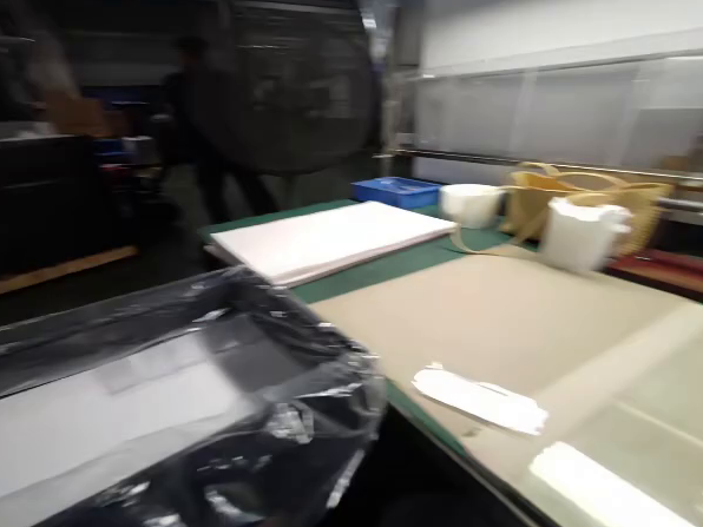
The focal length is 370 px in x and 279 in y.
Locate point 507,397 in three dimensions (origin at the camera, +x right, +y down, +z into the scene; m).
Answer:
(0.157, 0.179, 0.407)

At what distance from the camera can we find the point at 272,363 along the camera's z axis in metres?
0.589

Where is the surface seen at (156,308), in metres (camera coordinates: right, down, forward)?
(-0.303, 0.092, 0.569)

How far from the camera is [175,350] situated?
60.9 cm

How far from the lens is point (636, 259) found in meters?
0.723

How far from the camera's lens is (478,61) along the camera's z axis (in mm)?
888

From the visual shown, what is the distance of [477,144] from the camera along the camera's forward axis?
96.5 cm

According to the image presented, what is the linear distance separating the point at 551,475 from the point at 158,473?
119.5 centimetres

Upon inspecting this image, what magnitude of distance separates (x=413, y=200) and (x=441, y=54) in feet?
1.672

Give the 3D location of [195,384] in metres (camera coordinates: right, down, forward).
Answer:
(-0.226, 0.231, 0.546)

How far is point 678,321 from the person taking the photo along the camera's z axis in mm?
591

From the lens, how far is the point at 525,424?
0.386 m

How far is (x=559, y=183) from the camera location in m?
0.826

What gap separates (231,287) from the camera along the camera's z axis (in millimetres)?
616
